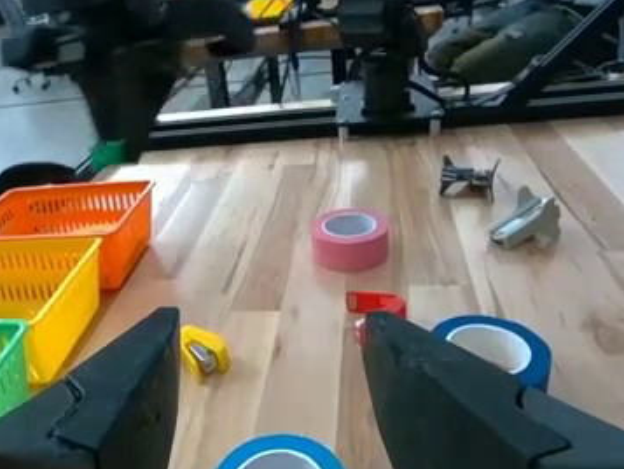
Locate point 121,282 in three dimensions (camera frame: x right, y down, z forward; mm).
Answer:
(-157, 40, 449)

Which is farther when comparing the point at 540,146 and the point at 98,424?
the point at 540,146

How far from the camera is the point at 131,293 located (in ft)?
1.45

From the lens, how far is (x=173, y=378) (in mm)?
95

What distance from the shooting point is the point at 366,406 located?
1.053 feet

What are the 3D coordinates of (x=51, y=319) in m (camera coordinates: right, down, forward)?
(-0.162, 0.053, 0.332)

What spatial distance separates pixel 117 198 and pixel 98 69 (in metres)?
0.17

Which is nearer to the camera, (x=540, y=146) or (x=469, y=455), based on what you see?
(x=469, y=455)

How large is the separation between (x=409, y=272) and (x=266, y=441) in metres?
0.21

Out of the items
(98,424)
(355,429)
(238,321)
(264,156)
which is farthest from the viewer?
(264,156)

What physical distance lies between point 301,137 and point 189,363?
17.88 inches

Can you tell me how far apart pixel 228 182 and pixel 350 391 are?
0.36 metres

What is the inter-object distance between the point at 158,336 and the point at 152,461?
0.02 m

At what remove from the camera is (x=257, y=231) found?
52.3cm

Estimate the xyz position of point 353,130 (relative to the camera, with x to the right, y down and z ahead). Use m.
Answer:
(0.049, -0.130, 0.728)

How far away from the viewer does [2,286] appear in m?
0.42

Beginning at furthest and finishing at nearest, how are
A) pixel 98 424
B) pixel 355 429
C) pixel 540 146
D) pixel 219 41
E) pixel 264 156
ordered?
1. pixel 264 156
2. pixel 540 146
3. pixel 219 41
4. pixel 355 429
5. pixel 98 424

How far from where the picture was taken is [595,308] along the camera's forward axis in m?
0.39

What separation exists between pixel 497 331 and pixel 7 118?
5323 millimetres

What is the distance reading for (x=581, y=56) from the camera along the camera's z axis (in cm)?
71.5

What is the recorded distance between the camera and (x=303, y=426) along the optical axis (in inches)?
12.17

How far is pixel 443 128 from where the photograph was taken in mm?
729

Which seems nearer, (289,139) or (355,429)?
(355,429)
